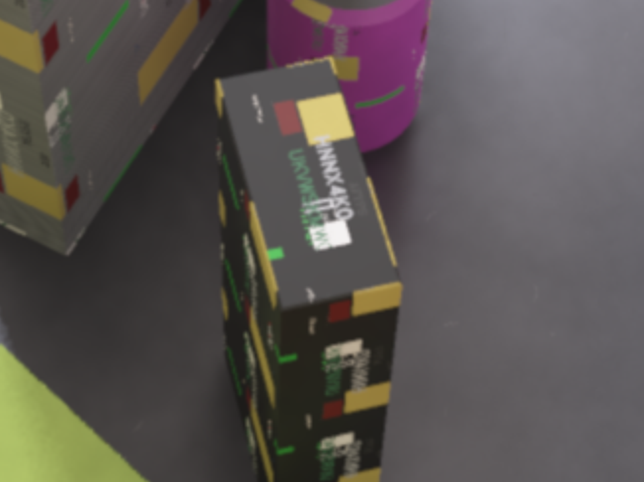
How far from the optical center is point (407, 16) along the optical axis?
867 mm

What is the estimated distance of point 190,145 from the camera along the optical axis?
3.108 feet

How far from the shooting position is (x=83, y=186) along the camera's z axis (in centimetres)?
90.0

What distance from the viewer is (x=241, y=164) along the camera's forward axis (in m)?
0.707
